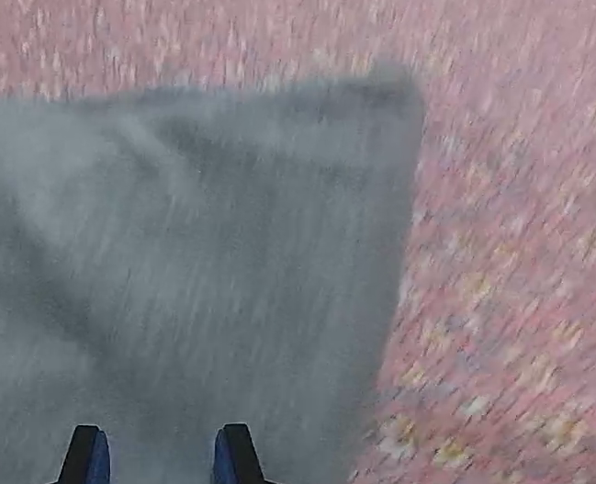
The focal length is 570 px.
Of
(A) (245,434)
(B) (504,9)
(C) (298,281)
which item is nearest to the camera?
(A) (245,434)

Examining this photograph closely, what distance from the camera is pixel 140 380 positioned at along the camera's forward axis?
121 millimetres

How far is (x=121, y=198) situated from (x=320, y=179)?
0.175 ft

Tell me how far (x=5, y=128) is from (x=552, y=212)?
175 mm

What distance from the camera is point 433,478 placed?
0.13 metres

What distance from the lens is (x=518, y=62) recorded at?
0.22 m

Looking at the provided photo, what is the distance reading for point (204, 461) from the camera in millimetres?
115

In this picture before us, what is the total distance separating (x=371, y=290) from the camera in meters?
0.14

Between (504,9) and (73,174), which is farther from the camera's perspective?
(504,9)

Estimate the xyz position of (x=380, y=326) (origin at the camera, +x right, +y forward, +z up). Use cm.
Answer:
(2.1, 14.1, -2.1)

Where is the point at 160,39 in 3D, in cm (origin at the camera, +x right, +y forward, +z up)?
(-5.4, 22.2, 8.6)

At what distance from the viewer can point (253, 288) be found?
0.14 meters

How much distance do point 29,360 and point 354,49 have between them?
168mm

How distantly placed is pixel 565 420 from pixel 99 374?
125mm

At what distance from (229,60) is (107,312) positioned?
0.12 m

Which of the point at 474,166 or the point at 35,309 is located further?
the point at 474,166

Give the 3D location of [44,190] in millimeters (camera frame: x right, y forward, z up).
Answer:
(-67, 141, 15)

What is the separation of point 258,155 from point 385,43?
102 mm

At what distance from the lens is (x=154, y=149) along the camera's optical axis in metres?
0.15

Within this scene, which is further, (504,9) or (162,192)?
(504,9)

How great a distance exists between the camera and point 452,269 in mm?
164

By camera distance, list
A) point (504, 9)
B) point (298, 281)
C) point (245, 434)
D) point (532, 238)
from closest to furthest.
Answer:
point (245, 434) → point (298, 281) → point (532, 238) → point (504, 9)

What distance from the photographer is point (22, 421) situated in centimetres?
11.5
